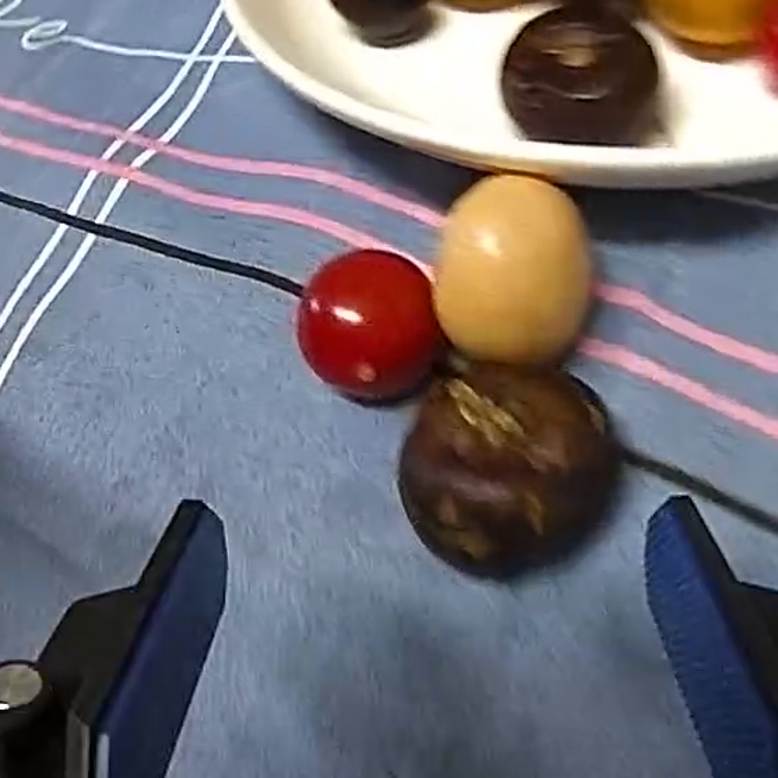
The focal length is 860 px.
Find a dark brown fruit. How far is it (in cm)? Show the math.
Position in the image: (509, 460)
Opposite edges: (400, 461), (613, 480)
Size in the image = sqrt((613 - 400)^2 + (480 - 461)^2) = 214 px
Physical size ≈ 4.0 cm
Distance from the camera = focal length * physical size / size in the image = 860 * 4.0 / 214 = 16.1 cm
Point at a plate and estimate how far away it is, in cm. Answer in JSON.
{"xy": [432, 94], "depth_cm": 23.1}
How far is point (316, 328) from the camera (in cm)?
18.0
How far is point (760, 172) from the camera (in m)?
0.17
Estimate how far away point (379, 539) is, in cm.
17.2
